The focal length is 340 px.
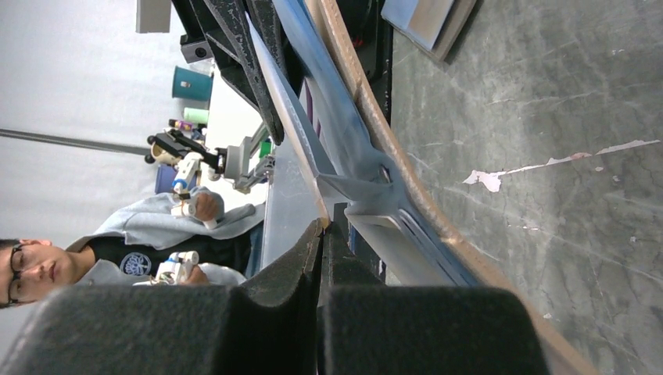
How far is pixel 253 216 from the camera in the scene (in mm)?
1176

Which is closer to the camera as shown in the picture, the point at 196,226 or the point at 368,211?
the point at 368,211

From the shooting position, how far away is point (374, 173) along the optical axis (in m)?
0.13

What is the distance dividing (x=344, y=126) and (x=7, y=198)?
121.45 inches

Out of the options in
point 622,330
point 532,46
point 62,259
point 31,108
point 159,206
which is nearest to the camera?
point 622,330

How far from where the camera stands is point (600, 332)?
158 mm

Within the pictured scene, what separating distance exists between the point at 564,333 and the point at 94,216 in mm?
2893

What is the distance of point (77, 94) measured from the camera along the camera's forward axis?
2422 millimetres

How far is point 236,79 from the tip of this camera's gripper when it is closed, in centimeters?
9.7

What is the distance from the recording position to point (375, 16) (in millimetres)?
399

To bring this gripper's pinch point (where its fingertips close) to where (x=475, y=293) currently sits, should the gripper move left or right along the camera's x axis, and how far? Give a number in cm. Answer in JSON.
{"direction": "right", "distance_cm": 1.9}

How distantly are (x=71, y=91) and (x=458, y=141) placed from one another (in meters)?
3.01

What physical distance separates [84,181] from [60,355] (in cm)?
296.9

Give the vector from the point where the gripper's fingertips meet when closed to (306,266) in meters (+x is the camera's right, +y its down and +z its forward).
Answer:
(-0.003, 0.003, -0.058)

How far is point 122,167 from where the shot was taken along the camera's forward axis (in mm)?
2482

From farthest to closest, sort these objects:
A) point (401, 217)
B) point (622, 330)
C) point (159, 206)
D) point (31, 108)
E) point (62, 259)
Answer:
1. point (31, 108)
2. point (159, 206)
3. point (62, 259)
4. point (622, 330)
5. point (401, 217)

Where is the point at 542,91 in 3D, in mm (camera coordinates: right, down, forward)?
(122, -57, 200)

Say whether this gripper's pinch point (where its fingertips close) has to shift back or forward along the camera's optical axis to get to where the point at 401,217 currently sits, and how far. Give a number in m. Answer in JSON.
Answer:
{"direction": "back", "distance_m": 0.024}

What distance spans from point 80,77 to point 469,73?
118.58 inches

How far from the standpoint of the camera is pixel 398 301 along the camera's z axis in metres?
0.03

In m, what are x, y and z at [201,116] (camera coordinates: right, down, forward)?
(-1.063, -0.545, 2.637)

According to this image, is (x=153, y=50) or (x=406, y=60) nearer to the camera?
(x=406, y=60)

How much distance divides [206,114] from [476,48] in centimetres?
268.2

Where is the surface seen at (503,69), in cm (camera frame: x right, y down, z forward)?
(11.3, -7.9, 22.9)

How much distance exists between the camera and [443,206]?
0.877 ft

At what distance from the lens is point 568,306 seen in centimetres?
17.2

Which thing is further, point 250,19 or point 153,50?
point 153,50
